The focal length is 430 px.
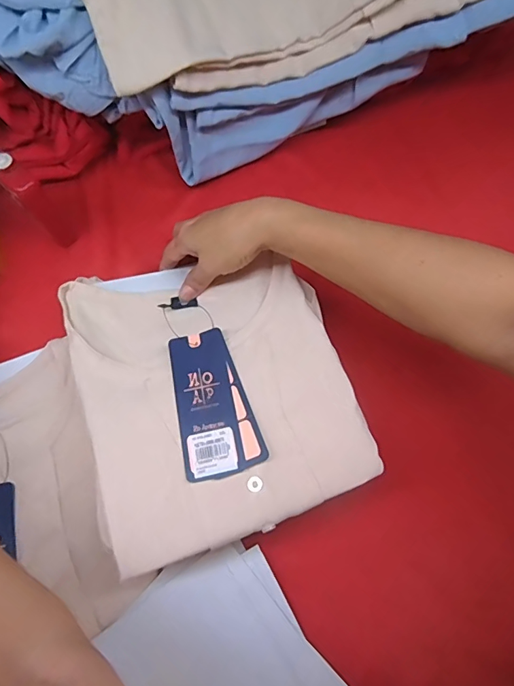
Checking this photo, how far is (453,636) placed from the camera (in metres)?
0.362

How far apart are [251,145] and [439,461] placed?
0.383 meters

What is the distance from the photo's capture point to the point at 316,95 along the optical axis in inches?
17.94

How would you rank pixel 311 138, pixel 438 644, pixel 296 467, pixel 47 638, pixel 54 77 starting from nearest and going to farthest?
pixel 47 638, pixel 296 467, pixel 438 644, pixel 54 77, pixel 311 138

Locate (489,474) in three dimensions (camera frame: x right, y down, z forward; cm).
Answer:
(21.4, 12.1, 40.0)

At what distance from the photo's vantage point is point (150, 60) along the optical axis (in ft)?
1.208

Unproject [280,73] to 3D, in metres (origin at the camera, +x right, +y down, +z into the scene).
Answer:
(0.023, -0.269, 0.433)

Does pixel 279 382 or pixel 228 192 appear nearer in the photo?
pixel 279 382

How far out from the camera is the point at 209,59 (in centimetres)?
38.3

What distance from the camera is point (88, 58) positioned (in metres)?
0.385

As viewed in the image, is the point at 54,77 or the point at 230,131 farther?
the point at 230,131

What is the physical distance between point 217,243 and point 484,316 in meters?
0.210

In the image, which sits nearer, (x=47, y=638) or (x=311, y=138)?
(x=47, y=638)

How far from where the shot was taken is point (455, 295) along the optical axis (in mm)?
309

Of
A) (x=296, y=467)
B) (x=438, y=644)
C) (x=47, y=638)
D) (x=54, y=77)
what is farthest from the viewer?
(x=54, y=77)

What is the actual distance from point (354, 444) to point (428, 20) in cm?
40.2

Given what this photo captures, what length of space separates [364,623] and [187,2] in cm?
55.0

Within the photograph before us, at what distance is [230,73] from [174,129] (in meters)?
0.074

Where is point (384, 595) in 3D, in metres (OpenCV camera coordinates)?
(0.111, 0.220, 0.377)

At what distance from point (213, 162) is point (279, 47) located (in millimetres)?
127

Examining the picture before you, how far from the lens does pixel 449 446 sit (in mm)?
413

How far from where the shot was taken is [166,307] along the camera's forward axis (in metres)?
0.408

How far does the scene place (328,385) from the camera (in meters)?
0.350
